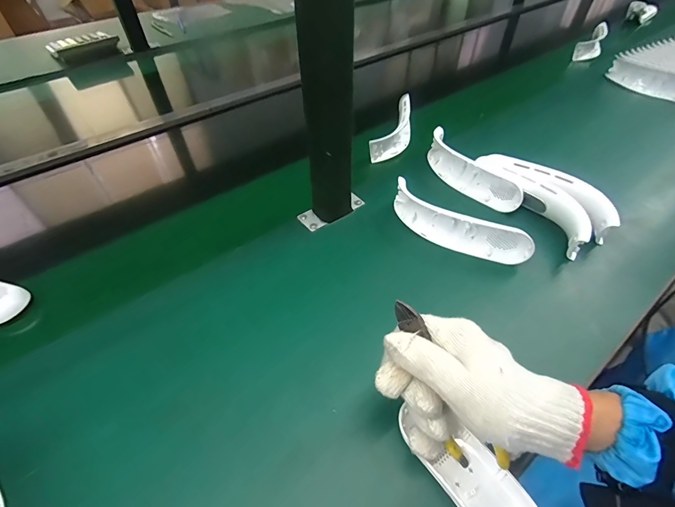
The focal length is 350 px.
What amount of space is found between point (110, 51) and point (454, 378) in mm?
1226

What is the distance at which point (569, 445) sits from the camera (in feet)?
0.767

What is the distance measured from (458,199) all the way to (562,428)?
380mm

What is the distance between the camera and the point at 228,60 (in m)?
2.146

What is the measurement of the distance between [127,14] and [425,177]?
93.0cm

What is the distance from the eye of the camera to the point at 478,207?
0.534 meters

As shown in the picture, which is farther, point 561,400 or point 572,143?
point 572,143

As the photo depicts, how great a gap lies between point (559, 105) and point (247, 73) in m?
1.942

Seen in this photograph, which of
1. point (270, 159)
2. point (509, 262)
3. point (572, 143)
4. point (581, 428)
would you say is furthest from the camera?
point (270, 159)

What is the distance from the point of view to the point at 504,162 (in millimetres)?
517

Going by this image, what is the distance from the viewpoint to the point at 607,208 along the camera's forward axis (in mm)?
455

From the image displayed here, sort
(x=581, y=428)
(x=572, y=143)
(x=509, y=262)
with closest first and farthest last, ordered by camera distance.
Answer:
(x=581, y=428), (x=509, y=262), (x=572, y=143)

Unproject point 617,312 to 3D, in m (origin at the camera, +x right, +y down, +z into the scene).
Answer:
(0.338, 0.071, 0.420)

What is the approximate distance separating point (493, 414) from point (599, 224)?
1.180 ft

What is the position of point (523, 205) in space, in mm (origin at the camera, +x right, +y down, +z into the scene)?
(280, -73, 523)

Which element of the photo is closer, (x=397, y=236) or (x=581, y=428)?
(x=581, y=428)

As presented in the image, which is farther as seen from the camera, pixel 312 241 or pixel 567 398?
pixel 312 241

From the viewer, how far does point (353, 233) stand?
498mm

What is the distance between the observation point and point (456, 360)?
0.257 m

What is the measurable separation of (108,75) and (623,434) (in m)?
1.328

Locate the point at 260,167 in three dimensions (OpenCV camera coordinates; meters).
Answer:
(-0.316, -0.355, 1.427)

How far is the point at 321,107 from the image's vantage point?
410mm

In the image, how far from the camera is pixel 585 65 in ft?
3.053
